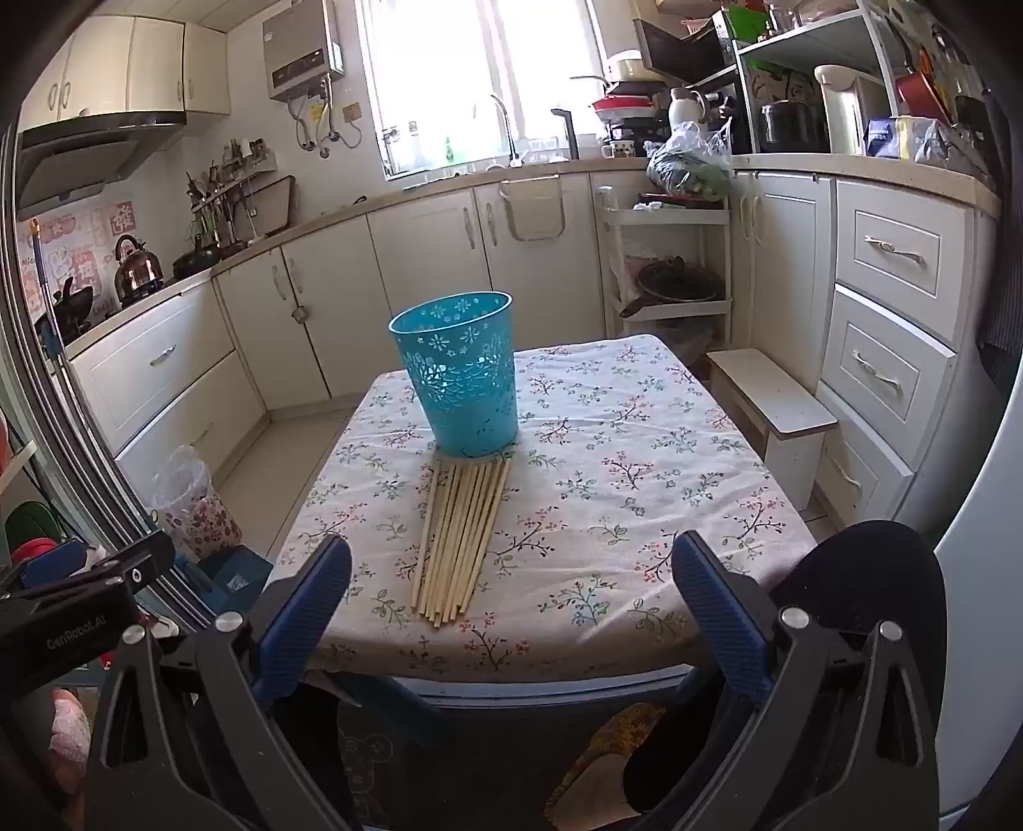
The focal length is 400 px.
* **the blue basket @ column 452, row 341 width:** 11 cm
